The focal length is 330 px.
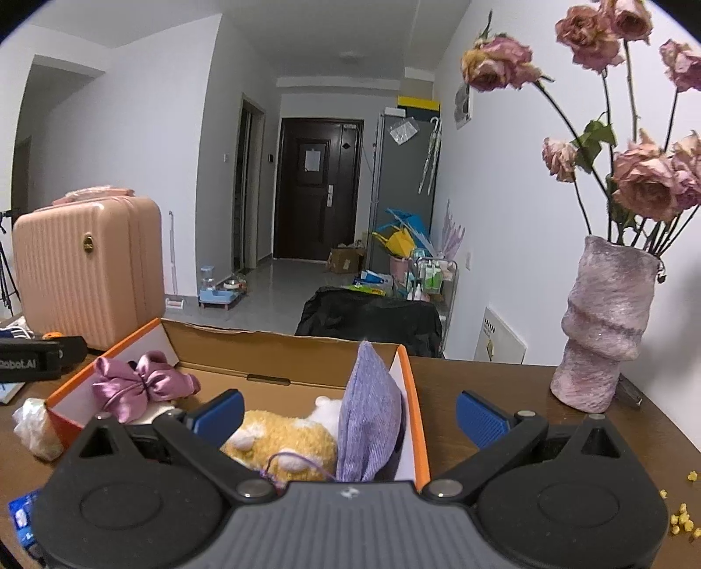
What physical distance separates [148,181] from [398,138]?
223.9 cm

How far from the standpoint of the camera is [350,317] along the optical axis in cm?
117.0

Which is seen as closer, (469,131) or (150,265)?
(150,265)

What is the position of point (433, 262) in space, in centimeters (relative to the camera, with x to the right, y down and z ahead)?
(46.7, -30.6, 180.5)

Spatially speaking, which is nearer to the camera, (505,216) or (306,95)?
(505,216)

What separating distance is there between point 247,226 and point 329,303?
290.6 centimetres

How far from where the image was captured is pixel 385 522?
47mm

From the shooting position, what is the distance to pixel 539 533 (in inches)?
1.51

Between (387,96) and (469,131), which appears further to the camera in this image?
(387,96)

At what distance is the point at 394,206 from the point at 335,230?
1.948 m

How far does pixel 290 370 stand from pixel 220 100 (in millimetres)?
2993

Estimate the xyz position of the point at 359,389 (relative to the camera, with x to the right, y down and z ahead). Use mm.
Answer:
(6, 55, 243)

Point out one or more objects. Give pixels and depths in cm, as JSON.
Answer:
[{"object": "yellow plush toy", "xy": [280, 442], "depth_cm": 23.4}, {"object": "upright lavender pouch", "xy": [368, 420], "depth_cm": 23.3}, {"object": "orange-edged cardboard box", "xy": [412, 420], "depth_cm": 25.7}]

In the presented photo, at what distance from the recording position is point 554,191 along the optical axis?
2.699 ft

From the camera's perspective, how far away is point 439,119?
2443mm

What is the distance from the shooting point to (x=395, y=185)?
2.684m

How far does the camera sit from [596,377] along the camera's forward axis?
35.2 centimetres

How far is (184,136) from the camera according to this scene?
2153mm
